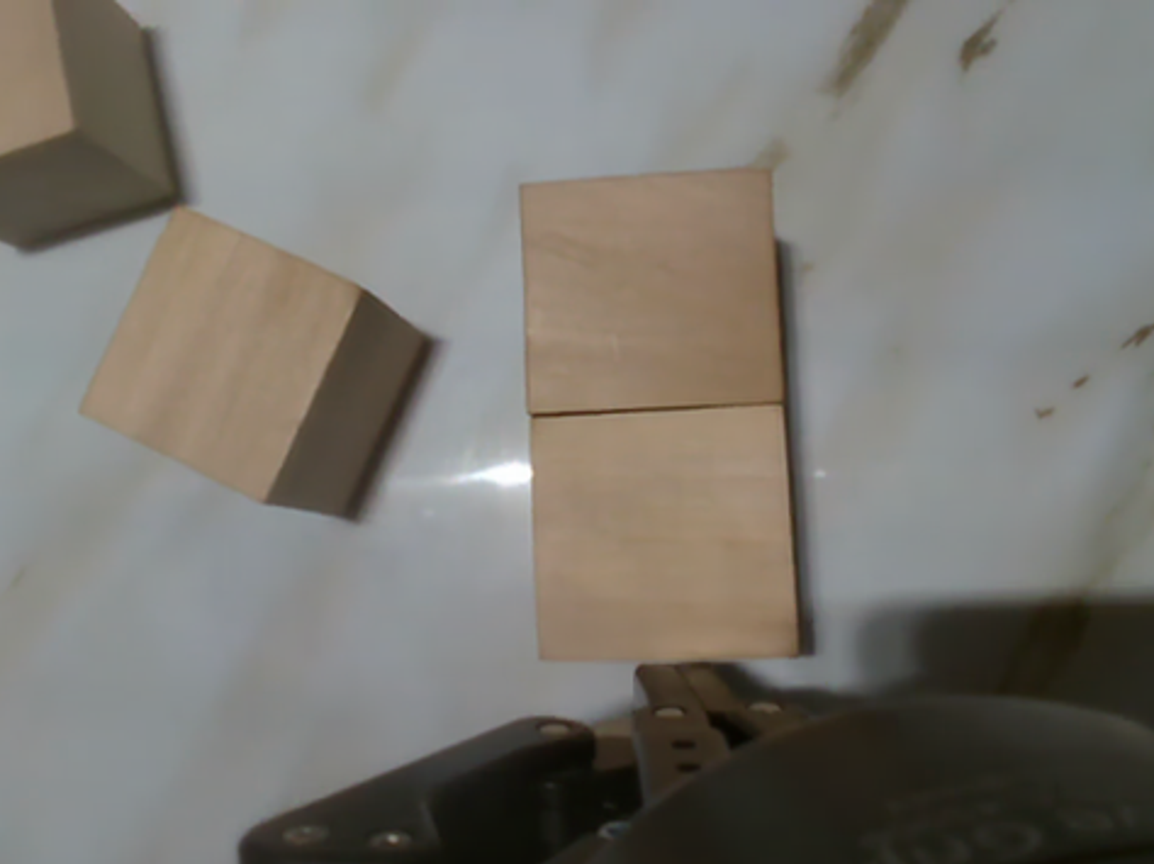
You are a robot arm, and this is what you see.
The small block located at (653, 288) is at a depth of 21.7 centimetres.
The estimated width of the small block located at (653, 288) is 4.9 centimetres.
